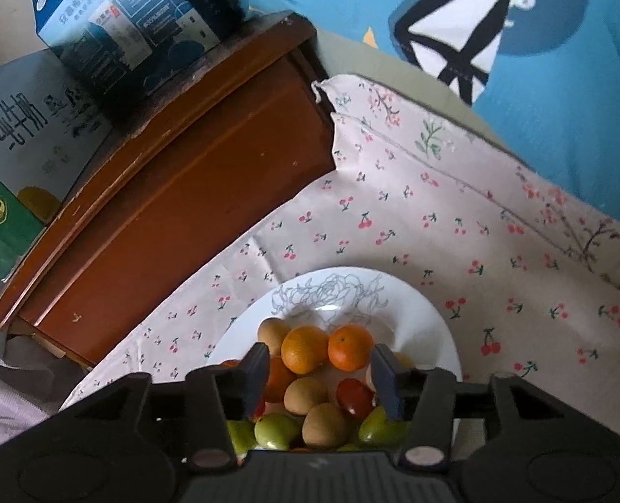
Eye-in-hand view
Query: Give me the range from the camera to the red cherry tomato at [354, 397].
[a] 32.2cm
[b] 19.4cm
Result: b
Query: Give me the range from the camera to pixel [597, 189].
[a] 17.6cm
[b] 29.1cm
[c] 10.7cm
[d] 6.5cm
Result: c
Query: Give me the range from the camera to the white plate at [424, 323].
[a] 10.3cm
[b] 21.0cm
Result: b
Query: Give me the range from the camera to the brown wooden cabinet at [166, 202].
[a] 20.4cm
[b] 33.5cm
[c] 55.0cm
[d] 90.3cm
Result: b
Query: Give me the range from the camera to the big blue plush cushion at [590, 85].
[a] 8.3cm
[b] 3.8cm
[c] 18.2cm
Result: a
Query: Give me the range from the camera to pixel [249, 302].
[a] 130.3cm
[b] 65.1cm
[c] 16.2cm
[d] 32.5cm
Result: d
